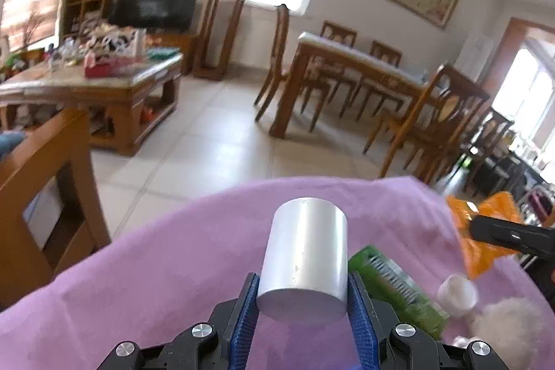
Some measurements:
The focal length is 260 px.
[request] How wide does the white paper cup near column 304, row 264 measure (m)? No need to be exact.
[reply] 0.04 m
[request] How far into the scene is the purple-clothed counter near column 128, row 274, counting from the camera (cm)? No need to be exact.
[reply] 14 cm
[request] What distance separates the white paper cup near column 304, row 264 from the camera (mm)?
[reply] 107 mm
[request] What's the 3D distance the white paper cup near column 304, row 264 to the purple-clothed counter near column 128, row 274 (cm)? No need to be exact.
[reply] 12 cm
